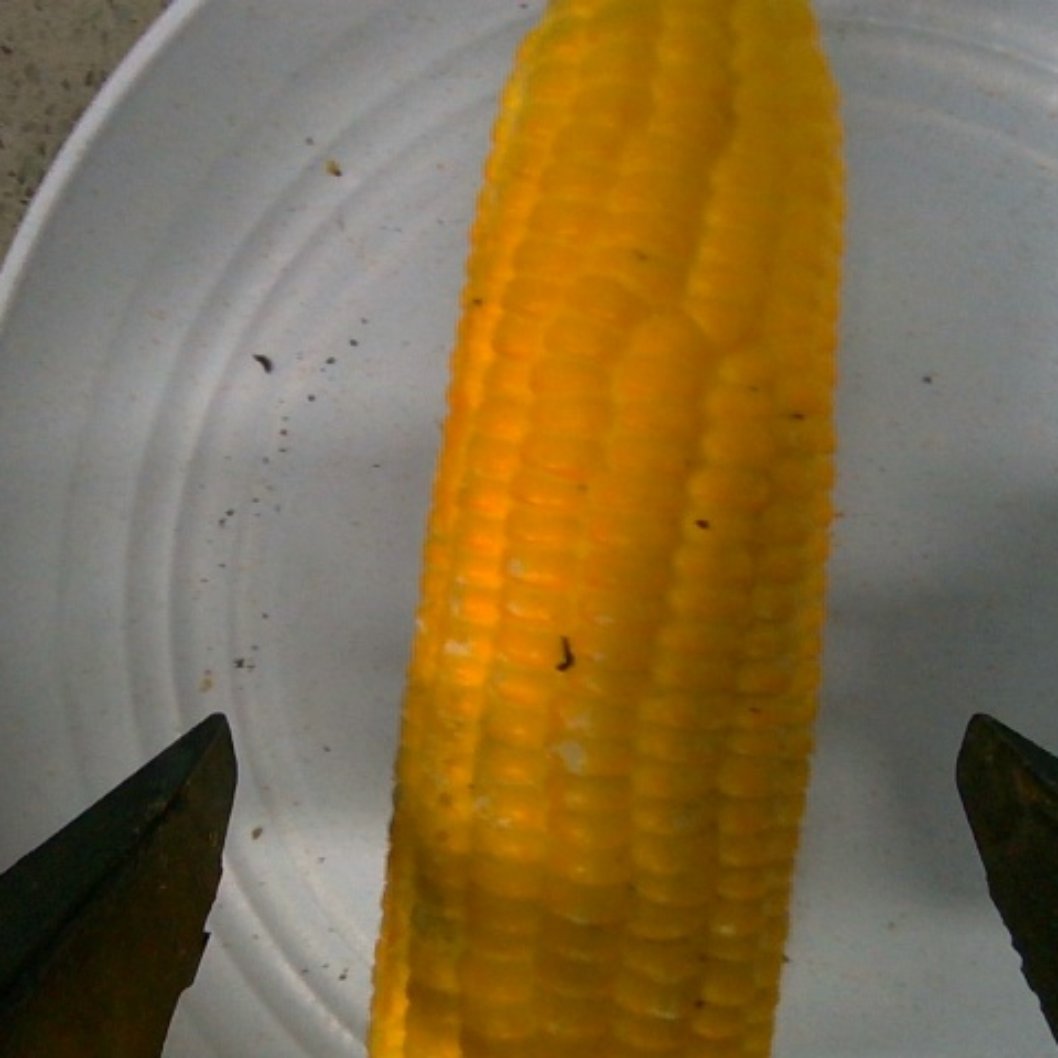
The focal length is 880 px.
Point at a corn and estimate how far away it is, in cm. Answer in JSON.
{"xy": [618, 660], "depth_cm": 8.4}
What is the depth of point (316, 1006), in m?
0.14
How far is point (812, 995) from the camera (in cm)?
13.2
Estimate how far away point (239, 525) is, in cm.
13.8
